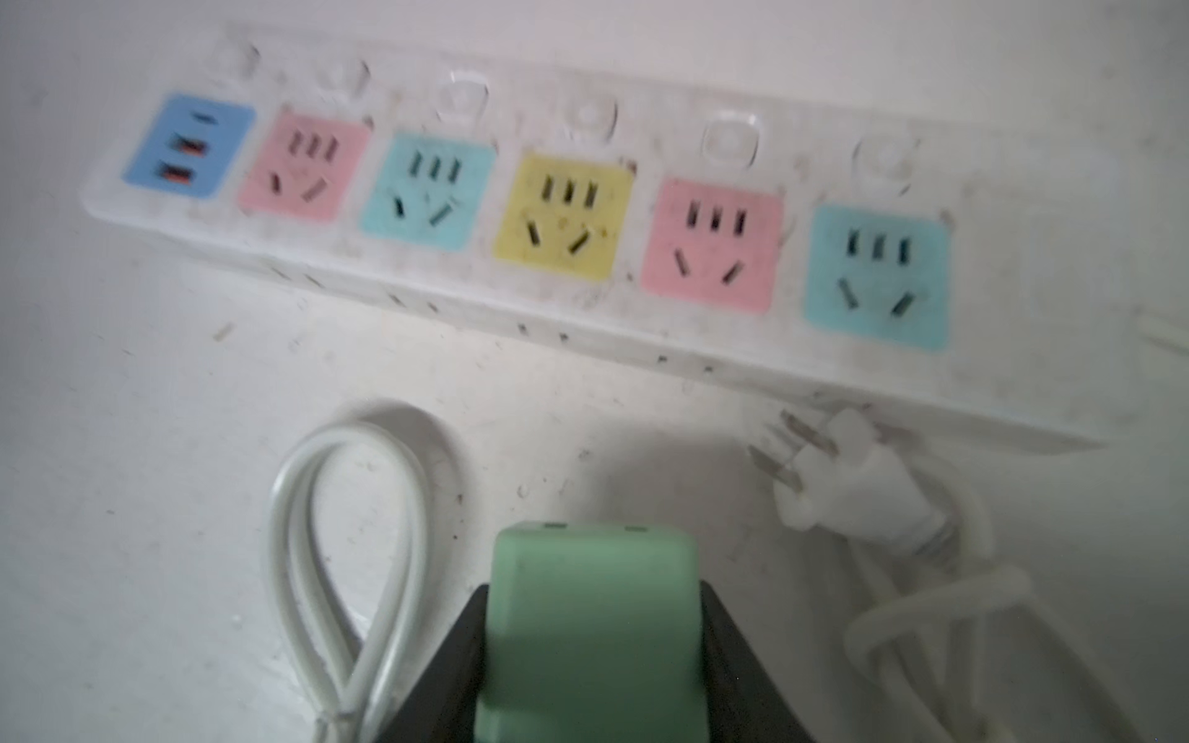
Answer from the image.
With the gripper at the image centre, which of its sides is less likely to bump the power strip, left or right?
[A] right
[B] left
[B]
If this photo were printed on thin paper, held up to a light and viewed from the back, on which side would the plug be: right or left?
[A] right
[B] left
[B]
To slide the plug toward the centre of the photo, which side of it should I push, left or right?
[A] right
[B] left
[A]
